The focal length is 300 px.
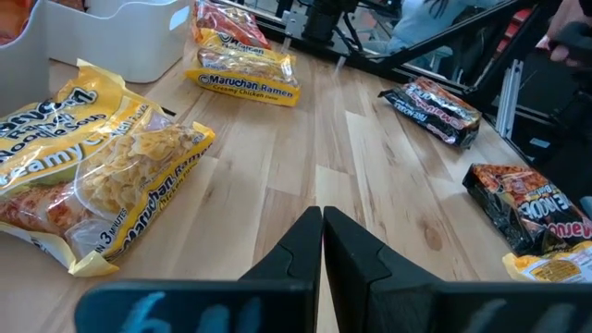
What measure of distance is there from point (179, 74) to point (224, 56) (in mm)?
56

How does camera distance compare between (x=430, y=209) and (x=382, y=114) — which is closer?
(x=430, y=209)

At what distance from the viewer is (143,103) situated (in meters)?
0.220

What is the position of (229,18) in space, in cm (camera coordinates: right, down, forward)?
(-10.1, -22.3, 44.2)

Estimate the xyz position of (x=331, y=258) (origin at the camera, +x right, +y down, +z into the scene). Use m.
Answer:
(0.010, 0.027, 0.089)

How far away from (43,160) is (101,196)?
0.117 ft

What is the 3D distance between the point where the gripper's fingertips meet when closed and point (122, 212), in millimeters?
113

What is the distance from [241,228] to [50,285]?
105mm

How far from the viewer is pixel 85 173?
154mm

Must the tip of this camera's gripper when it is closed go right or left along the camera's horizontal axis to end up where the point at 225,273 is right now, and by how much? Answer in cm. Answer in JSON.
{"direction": "left", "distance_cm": 5.4}

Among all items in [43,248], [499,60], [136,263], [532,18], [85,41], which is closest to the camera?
[43,248]

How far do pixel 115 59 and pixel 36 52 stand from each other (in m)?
0.071

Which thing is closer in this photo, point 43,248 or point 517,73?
point 43,248

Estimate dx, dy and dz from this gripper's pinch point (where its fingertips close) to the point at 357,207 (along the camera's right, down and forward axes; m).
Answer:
(0.042, 0.015, 0.155)

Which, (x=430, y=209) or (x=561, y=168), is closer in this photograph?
(x=430, y=209)

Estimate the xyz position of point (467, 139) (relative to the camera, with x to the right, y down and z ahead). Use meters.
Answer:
(0.249, -0.044, 0.437)

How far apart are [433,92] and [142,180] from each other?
45.2 cm

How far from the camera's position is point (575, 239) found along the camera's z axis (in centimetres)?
29.4

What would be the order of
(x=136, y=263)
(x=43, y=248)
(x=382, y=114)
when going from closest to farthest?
(x=43, y=248)
(x=136, y=263)
(x=382, y=114)

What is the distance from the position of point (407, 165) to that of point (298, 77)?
214mm

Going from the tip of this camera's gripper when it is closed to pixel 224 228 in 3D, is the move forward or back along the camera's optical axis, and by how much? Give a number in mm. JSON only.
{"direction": "forward", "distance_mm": 94}

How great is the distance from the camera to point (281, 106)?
364 millimetres

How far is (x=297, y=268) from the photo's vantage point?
0.062m

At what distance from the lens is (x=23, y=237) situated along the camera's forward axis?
0.145 metres

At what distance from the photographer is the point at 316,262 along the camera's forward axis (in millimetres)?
66

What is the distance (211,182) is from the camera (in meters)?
0.232

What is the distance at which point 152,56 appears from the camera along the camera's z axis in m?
0.295
